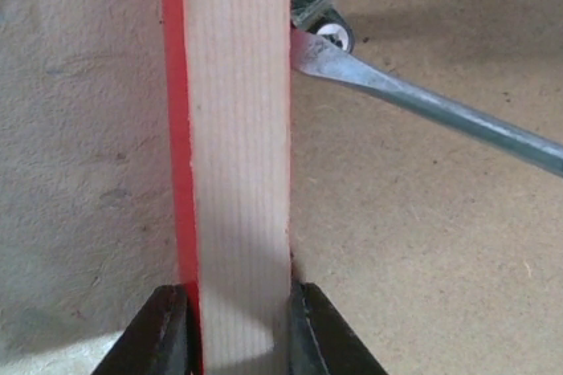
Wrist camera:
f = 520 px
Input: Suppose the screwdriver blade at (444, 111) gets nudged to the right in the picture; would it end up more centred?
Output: No.
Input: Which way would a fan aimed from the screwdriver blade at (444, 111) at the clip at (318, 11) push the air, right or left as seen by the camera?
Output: Left.
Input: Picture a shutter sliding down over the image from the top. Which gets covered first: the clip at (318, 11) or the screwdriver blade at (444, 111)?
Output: The clip.
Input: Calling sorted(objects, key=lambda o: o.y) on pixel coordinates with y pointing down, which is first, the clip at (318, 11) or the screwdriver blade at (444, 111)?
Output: The clip.
